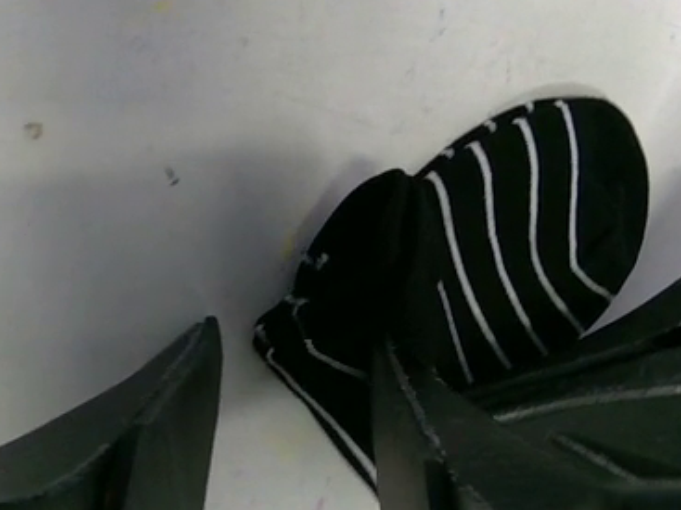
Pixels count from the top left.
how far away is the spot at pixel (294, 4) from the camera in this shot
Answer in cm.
13.6cm.
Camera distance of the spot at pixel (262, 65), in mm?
137mm.
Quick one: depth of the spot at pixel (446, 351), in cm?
18.3cm.
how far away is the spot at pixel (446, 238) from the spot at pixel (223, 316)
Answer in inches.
2.2in.
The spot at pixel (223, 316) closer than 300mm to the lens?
Yes.
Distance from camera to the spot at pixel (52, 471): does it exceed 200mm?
No.
